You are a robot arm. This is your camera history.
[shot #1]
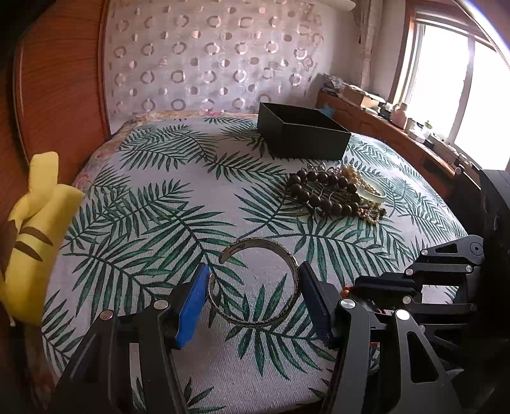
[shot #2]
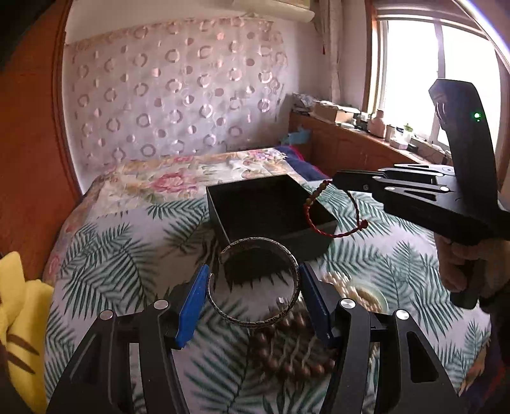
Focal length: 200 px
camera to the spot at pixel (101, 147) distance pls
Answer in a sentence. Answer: The spot at pixel (101, 147) is at a depth of 144.7 cm.
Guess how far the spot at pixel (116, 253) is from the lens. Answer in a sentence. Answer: The camera sees the spot at pixel (116, 253) at a depth of 22.4 cm.
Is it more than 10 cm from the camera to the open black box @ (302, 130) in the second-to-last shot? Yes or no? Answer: yes
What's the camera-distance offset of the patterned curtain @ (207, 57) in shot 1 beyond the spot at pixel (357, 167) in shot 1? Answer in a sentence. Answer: The difference in camera distance, the patterned curtain @ (207, 57) in shot 1 minus the spot at pixel (357, 167) in shot 1, is 111.6 cm.
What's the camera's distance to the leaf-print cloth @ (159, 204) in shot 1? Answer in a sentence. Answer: Along the camera's viewing axis, the leaf-print cloth @ (159, 204) in shot 1 is 18.9 cm out.
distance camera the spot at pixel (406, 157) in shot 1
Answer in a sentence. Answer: The camera sees the spot at pixel (406, 157) in shot 1 at a depth of 107.6 cm.
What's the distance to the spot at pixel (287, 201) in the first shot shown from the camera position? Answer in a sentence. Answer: The spot at pixel (287, 201) in the first shot shown appears at a camera distance of 21.9 cm.
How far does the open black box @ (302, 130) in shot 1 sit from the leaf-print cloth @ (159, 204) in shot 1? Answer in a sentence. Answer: The straight-line distance between the leaf-print cloth @ (159, 204) in shot 1 and the open black box @ (302, 130) in shot 1 is 21.4 cm.
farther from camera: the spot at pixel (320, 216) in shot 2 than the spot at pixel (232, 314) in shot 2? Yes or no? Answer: yes
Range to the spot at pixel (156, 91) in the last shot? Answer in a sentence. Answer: The camera is separated from the spot at pixel (156, 91) in the last shot by 140.6 cm.
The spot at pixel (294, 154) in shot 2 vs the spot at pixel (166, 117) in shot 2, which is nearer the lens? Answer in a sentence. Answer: Of the spot at pixel (294, 154) in shot 2 and the spot at pixel (166, 117) in shot 2, the one in front from the camera's view is the spot at pixel (294, 154) in shot 2.
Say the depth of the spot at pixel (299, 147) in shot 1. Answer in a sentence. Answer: The depth of the spot at pixel (299, 147) in shot 1 is 27.8 cm.
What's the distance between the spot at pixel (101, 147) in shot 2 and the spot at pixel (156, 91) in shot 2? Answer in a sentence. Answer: As the crow flies, the spot at pixel (101, 147) in shot 2 to the spot at pixel (156, 91) in shot 2 is 79.9 cm.
